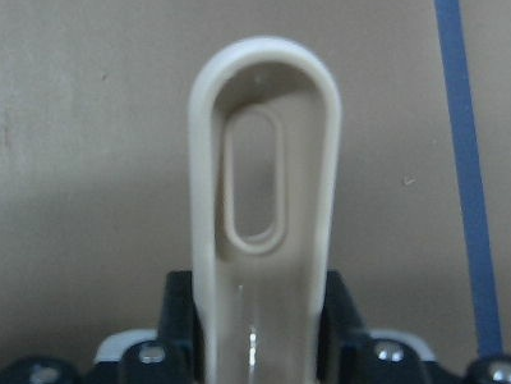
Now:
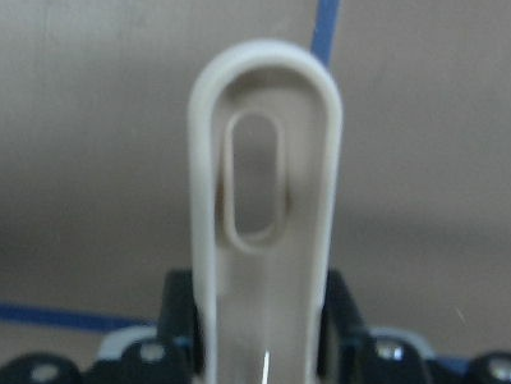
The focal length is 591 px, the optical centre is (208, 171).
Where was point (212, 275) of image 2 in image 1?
moved
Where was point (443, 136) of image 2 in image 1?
[31, 202]
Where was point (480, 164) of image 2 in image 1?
[90, 224]
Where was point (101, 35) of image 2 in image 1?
out of view
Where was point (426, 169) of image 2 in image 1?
[22, 249]
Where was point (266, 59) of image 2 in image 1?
moved
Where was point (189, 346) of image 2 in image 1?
on the gripper
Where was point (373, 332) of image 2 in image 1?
on the gripper
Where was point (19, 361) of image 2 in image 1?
on the gripper
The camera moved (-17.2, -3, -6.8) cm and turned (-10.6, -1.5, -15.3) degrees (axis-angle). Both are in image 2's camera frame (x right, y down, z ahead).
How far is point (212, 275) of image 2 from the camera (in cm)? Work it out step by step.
Same point in image 1: it moved, so can't triangulate
Estimated depth ≈ 13.9 cm
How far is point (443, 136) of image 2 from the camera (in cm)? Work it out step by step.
Same point in image 1: (31, 202)
Lens distortion: small
With the camera's turn undone = (31, 202) rotated by (10.6, 1.5, 15.3) degrees = (58, 47)
Parallax in x = 58 - 443 = -385 px
Pixels from centre = 58 - 208 = -150 px
Depth = (focal length * move right - pixels from centre * move ahead) / parallax = (591 * (-17.2) - (-150) * (-6.8)) / (-385) = (-10165.2 - 1020) / (-385) = -11185.2 / (-385) = 29.1 cm
